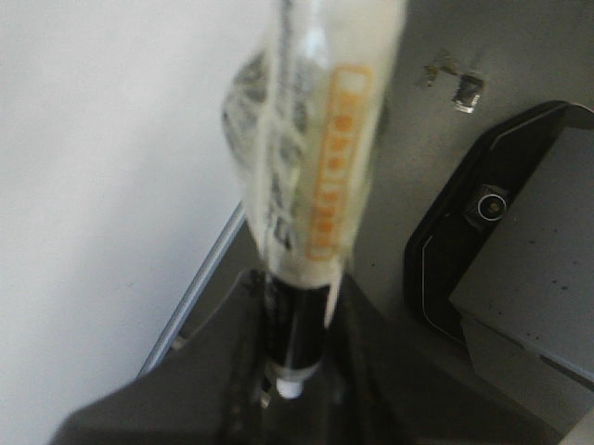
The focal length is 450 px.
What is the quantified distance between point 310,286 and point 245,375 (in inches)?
1.12

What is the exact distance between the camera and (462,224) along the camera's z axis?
88.6cm

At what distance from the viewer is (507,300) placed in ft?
2.220

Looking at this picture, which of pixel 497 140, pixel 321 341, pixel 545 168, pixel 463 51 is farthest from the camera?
pixel 463 51

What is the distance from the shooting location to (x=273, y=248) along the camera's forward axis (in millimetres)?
98

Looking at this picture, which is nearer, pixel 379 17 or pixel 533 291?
pixel 379 17

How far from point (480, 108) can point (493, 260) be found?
0.390m

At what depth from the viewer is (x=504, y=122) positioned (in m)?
0.975

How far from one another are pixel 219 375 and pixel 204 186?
297 mm

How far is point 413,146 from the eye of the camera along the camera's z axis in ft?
3.361

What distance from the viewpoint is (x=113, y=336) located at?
36.9 cm

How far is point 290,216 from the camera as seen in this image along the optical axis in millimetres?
91

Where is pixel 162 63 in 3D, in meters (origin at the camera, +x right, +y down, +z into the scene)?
(-0.084, -0.087, 0.287)

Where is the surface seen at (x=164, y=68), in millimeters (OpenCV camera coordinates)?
(-84, -85, 289)

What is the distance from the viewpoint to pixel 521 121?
0.902 metres

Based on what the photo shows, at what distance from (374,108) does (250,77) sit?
0.139 feet

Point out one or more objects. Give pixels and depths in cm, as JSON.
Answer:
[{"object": "marker", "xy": [310, 176], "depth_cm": 8.5}]

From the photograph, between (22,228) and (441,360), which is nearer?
(22,228)
